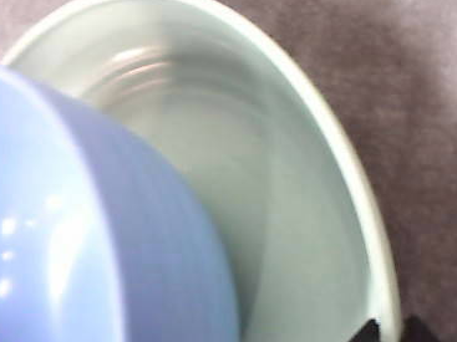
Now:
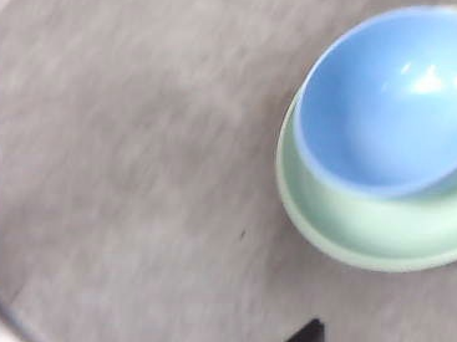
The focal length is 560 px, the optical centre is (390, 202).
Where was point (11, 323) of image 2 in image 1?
out of view
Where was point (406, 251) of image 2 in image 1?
out of view
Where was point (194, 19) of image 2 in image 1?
out of view
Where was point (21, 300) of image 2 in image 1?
out of view
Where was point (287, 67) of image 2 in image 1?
out of view
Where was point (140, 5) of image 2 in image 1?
out of view
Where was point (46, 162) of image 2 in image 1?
out of view
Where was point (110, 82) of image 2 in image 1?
out of view
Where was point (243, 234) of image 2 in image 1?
out of view
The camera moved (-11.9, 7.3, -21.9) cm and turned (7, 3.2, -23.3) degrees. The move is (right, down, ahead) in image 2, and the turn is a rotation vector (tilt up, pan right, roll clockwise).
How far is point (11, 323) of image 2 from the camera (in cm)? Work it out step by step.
Match in image 1: out of view, so can't triangulate
Estimated depth ≈ 45.0 cm
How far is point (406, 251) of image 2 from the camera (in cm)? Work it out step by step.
Match in image 1: out of view, so can't triangulate
Estimated depth ≈ 35.1 cm
